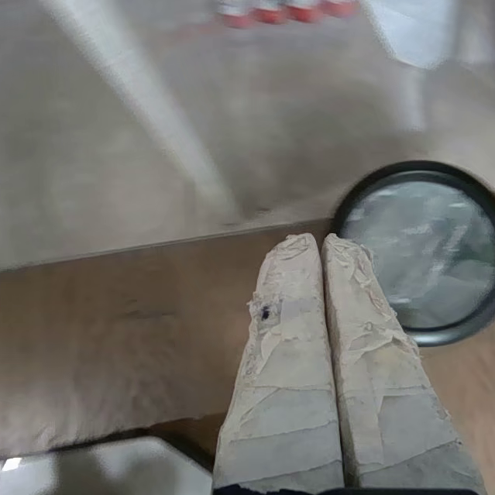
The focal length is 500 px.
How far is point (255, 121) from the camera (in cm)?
96.9
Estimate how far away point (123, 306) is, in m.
0.93
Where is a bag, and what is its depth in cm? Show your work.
Location: (424, 247)
Opposite edges: (391, 187), (472, 312)
Apparent size = sqrt((472 - 391)^2 + (312 - 187)^2) = 149 px
Physical size: about 16.8 cm
Distance from the camera = focal length * physical size / apparent size = 500 * 16.8 / 149 = 56.4 cm
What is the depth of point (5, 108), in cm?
104.8
